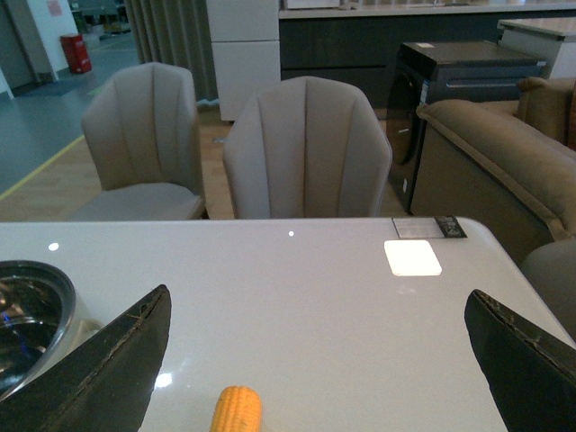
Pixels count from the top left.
Work out how far the corn at (236, 409) is from the camera's viewpoint.
A) 369 mm
B) 182 mm
A
What's the camera's distance to point (537, 382)?
A) 35 mm
B) 75 mm
C) 16 mm
B
Please tell me the depth of point (515, 319) as seen from the camera.
A) 125 mm
B) 85 mm
B
If I'm looking through this camera, how far away is point (349, 170)?
A) 1572 mm
B) 484 mm
C) 717 mm
D) 1062 mm
D
Find out if point (143, 389) is farther than 200 mm from the camera
A) No
B) Yes
A
Pick the nearer of point (140, 391) and point (258, 183).
A) point (140, 391)
B) point (258, 183)
A
